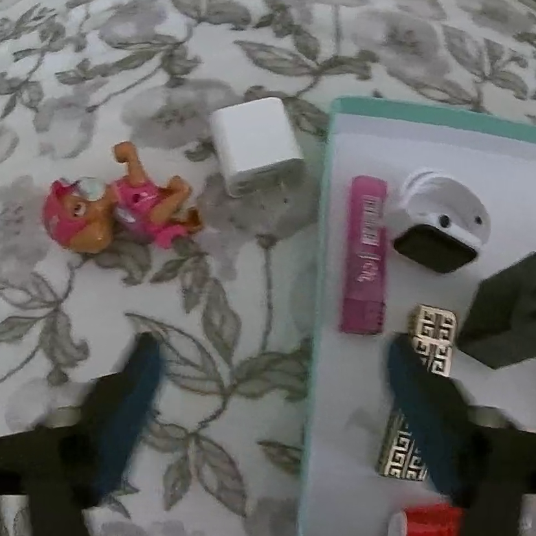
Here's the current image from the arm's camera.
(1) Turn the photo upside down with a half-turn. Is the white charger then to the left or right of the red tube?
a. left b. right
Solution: b.
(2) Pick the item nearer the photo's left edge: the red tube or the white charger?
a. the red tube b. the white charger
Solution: b.
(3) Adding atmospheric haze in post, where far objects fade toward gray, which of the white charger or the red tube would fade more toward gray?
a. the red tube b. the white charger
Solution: b.
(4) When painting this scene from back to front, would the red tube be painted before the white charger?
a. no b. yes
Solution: a.
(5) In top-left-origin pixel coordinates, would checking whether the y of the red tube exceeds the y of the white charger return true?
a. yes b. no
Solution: a.
